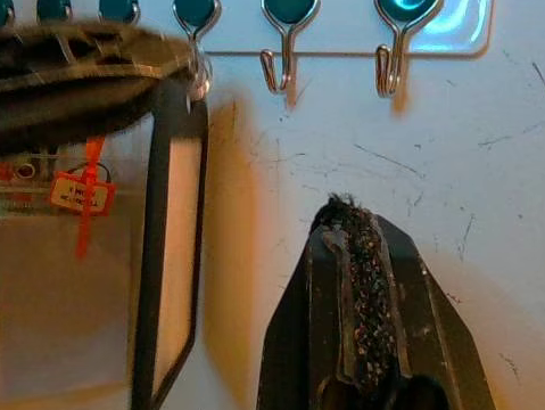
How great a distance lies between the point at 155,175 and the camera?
12.5 centimetres

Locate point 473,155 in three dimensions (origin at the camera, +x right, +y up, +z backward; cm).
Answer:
(6.2, 1.5, -13.7)

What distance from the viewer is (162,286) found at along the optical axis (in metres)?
0.131

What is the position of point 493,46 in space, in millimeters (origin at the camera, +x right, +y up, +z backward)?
(66, 47, -130)

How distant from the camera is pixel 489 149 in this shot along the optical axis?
0.134 metres

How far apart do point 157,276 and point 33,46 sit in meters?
0.067

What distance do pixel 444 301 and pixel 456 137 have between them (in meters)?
0.076

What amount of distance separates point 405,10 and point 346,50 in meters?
0.023

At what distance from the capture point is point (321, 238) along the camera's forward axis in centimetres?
9.0

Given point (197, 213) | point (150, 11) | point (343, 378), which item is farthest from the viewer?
point (150, 11)

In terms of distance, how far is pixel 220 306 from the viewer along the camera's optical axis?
190mm

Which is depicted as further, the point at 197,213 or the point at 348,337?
the point at 197,213

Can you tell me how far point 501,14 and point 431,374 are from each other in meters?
0.110

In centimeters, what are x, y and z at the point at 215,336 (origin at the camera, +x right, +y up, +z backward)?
(-2.3, -5.3, -19.3)

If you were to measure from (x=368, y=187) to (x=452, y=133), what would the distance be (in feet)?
0.107

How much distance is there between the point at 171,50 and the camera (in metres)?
0.135

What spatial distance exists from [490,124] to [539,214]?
30 millimetres

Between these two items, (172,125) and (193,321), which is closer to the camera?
(172,125)

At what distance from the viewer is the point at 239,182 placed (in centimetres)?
17.9

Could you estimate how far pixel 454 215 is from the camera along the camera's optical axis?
0.466ft

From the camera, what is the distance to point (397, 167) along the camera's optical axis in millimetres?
149

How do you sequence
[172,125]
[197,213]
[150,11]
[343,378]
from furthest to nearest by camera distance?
[150,11]
[197,213]
[172,125]
[343,378]

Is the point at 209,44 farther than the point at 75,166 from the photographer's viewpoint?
No
